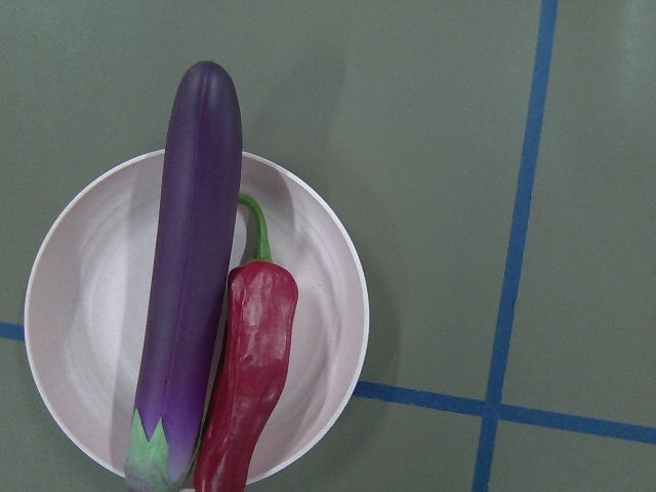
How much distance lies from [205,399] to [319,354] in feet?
0.236

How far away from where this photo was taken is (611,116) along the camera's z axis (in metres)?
0.305

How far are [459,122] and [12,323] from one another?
317mm

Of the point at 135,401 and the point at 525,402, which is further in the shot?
the point at 525,402

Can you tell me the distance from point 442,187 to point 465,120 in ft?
0.151

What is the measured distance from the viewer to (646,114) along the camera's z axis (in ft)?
1.000

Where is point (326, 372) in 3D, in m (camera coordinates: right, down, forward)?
(-0.001, 0.076, 0.289)

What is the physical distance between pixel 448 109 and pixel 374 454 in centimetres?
22.5

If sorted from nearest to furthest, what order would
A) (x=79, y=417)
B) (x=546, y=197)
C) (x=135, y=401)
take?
(x=135, y=401), (x=79, y=417), (x=546, y=197)

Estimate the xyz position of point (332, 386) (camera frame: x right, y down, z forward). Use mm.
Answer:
(3, 83, 283)

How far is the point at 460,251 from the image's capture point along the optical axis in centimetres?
30.3

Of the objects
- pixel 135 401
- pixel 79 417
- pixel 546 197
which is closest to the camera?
pixel 135 401

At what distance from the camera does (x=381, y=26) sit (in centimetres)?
31.1

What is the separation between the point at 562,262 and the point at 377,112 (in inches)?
5.98

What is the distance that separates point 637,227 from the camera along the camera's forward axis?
0.301 metres

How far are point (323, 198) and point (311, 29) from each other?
11.2cm

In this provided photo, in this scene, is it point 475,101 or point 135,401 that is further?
point 475,101

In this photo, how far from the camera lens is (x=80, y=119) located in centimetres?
31.3

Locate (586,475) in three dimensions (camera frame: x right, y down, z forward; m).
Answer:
(0.161, 0.141, 0.295)

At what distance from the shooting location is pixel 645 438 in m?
0.295

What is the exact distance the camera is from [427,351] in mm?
300

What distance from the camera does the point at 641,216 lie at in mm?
301

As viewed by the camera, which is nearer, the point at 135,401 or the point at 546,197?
the point at 135,401
